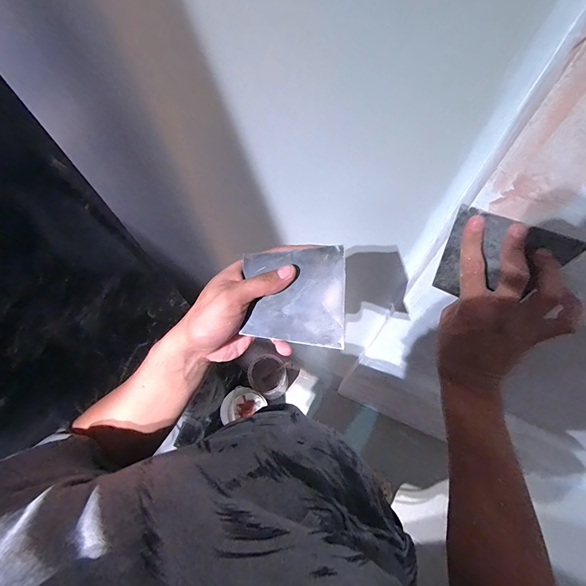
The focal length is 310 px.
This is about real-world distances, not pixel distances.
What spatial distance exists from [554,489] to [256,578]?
1.23m

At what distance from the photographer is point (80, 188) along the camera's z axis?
14.51 inches

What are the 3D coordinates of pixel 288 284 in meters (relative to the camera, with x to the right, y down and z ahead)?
(-0.005, -0.008, 0.295)

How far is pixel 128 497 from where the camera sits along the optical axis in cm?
23.8

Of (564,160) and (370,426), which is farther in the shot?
(370,426)

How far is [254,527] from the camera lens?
0.825 ft

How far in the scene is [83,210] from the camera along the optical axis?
1.281ft

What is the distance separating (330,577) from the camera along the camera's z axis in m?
0.21

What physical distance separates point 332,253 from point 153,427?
276 mm

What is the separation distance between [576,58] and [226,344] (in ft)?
1.06

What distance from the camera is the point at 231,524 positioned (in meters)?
0.25

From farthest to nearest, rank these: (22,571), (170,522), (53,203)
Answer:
(53,203) → (170,522) → (22,571)

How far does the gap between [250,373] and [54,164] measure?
3.603ft

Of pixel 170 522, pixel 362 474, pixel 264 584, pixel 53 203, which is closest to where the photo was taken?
pixel 264 584

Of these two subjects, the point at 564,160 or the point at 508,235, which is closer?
the point at 564,160

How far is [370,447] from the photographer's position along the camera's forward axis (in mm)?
1354

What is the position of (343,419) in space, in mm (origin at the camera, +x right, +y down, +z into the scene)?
(231, 572, 1416)

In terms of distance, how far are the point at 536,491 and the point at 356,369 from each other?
705 millimetres

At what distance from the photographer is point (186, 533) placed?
8.90 inches

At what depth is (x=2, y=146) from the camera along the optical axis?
0.907ft

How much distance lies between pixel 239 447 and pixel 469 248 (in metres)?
0.33

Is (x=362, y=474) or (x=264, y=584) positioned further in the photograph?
(x=362, y=474)

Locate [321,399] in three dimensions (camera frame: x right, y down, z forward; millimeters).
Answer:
(134, 493, 1449)
